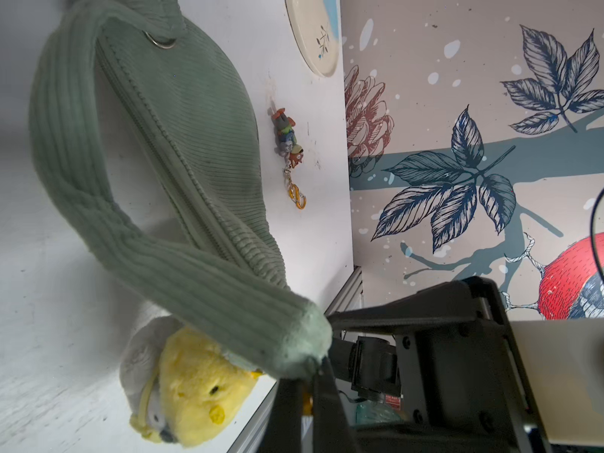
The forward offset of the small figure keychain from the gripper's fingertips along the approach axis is 31 centimeters.
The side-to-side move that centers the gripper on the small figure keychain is 3 centimeters to the left.
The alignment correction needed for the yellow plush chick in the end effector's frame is 6 centimeters to the left and 4 centimeters down.
